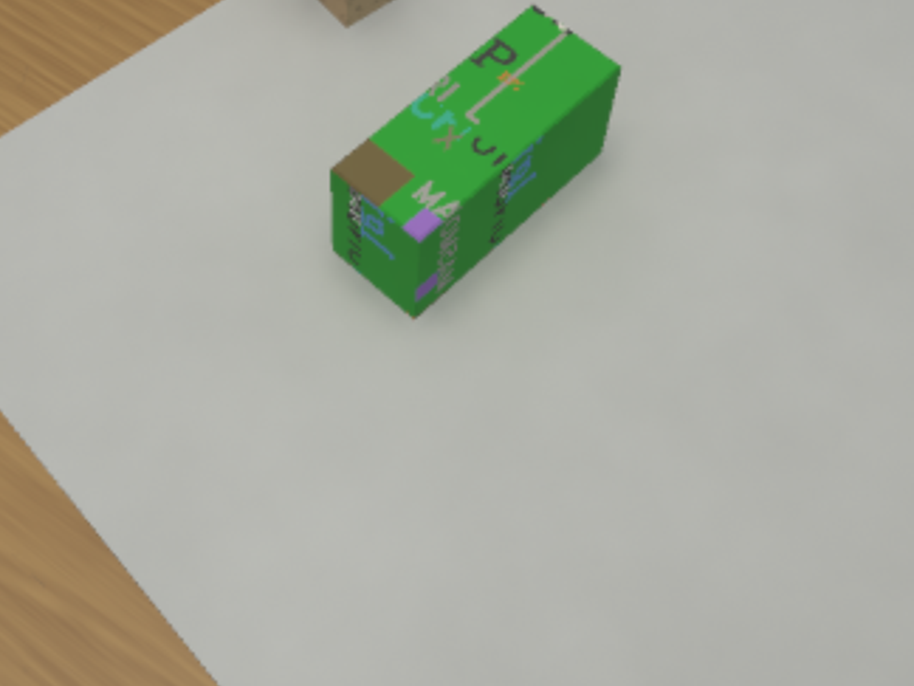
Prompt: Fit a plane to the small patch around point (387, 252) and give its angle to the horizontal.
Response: 90°

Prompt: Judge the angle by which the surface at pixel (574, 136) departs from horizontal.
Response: 90°

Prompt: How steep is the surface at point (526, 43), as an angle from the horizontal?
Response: 0°

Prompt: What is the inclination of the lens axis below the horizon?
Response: 61°

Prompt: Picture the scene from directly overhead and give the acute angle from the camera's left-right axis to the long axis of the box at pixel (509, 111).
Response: 47°

